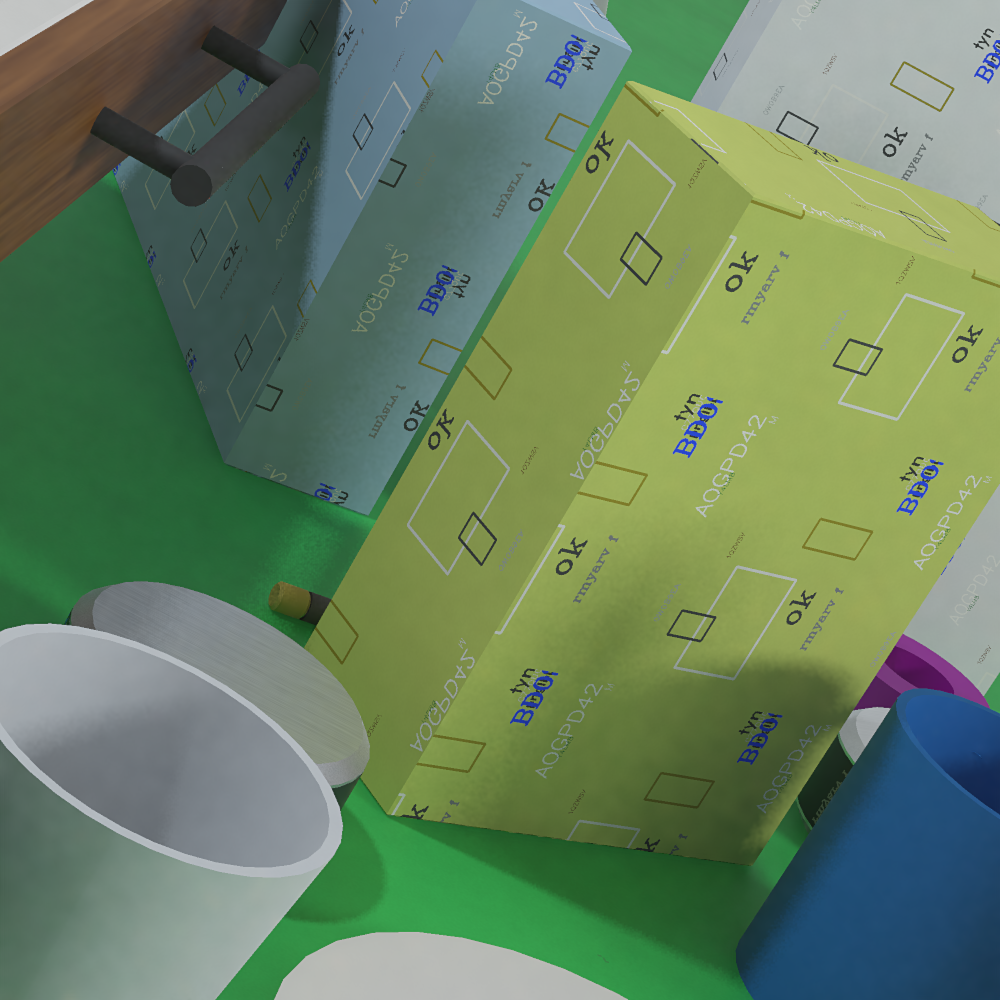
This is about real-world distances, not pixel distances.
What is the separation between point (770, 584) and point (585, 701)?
0.062 m

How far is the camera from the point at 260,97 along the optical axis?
876mm

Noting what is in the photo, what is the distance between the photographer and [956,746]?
35.16 inches

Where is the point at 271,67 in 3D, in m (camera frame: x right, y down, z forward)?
(-0.068, -0.128, 0.916)

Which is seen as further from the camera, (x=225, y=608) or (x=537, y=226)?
(x=537, y=226)

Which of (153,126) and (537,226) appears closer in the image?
(153,126)

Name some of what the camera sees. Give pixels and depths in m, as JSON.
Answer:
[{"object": "box", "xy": [677, 493], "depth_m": 0.828}]

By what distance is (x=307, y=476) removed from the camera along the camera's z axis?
1.014 meters

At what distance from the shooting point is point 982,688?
3.855ft

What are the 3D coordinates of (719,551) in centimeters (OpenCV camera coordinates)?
(6.0, 1.4, 85.0)

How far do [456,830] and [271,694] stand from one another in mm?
94

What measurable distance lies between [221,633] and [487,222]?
8.98 inches

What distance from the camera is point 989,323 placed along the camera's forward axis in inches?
33.49

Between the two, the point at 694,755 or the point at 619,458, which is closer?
the point at 619,458

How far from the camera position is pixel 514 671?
32.95 inches

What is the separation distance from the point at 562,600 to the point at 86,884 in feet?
0.875

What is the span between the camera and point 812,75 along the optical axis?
1.084 m

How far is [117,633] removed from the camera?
0.775 metres
